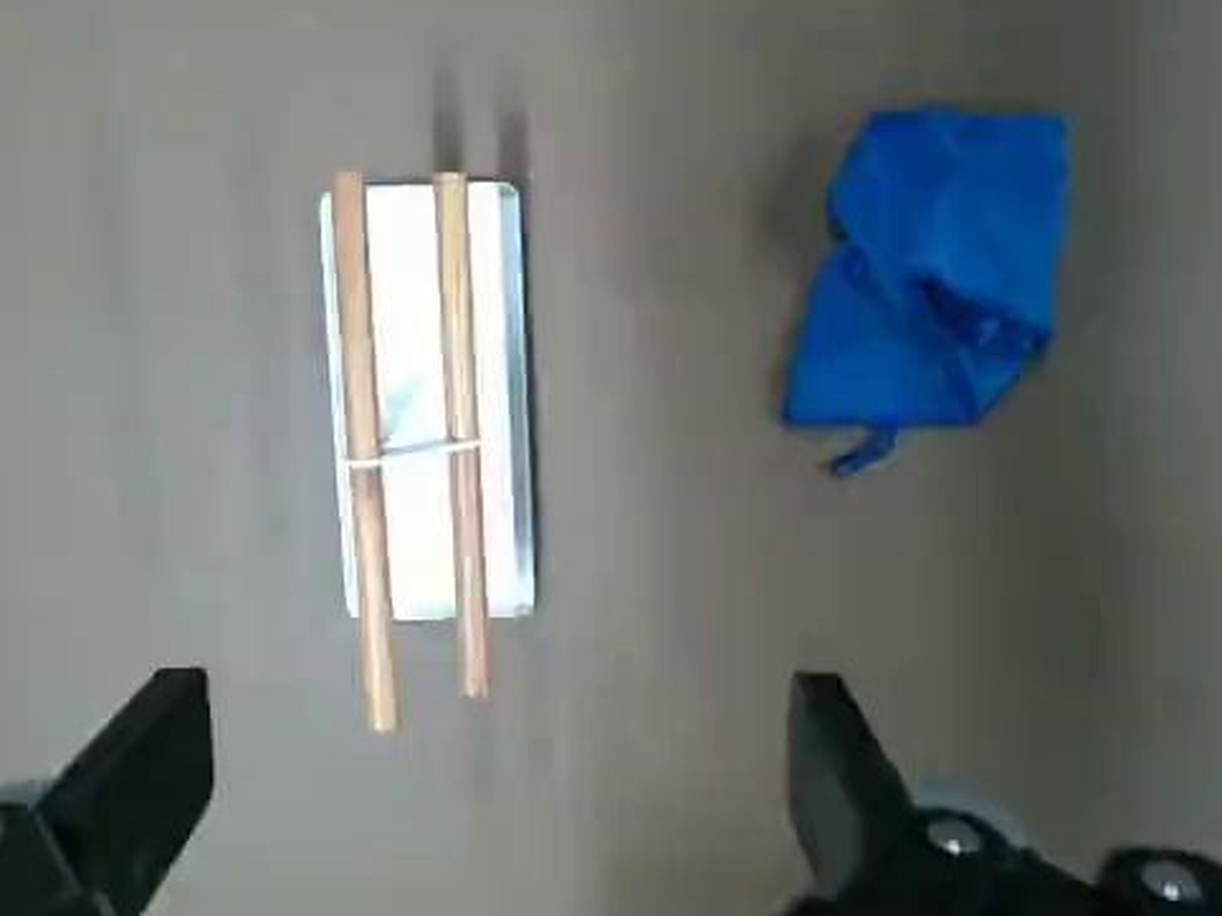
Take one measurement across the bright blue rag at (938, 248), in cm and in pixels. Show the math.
Actual size ~ 16.9 cm
Edges: (907, 422), (964, 111)
Size in the image = sqrt((964 - 907)**2 + (422 - 111)**2) = 316 px
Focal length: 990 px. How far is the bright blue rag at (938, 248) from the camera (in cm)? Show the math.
Depth = focal length * actual size / size in the image = 990 * 16.9 / 316 = 52.9 cm
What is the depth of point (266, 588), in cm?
54.8
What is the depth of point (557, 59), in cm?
51.6
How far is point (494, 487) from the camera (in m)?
0.537
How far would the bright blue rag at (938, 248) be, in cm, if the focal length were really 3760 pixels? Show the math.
Depth = focal length * actual size / size in the image = 3760 * 16.9 / 316 = 201.1 cm
